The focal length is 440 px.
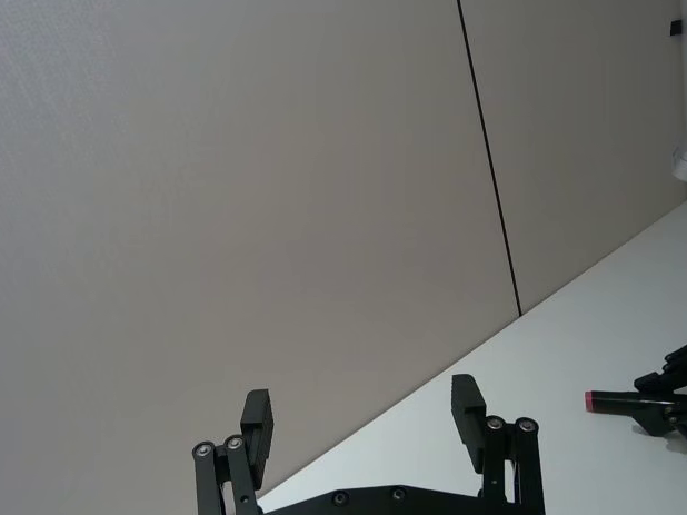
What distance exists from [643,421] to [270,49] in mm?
392

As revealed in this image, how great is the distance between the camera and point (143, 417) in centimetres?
31.9

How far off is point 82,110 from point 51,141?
0.089 ft

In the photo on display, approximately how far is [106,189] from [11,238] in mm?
61

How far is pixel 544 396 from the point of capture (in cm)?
39.1

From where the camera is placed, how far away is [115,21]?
0.907ft

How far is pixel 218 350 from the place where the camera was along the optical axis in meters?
0.341

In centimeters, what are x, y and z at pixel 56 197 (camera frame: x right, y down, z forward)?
(-18.1, -3.8, 27.4)

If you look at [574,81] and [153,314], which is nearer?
[153,314]

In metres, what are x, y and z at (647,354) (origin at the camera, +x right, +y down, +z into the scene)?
(0.281, 0.089, 0.401)

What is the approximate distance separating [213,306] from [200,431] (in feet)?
0.326

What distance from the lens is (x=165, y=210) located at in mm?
308

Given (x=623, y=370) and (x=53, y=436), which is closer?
(x=53, y=436)

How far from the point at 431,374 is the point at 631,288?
0.859ft

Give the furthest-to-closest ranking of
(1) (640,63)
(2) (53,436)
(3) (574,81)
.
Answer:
(1) (640,63) → (3) (574,81) → (2) (53,436)

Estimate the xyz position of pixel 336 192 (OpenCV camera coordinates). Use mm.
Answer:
(-6, -55, 375)

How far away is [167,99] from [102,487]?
277 millimetres

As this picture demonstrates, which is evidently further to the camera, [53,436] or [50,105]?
[53,436]

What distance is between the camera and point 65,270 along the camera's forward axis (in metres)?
0.281

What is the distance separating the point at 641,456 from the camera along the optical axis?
31.0 centimetres

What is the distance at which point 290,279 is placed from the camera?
0.364 m

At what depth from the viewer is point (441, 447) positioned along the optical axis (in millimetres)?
373

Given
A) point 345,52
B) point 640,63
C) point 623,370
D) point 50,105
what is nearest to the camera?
point 50,105
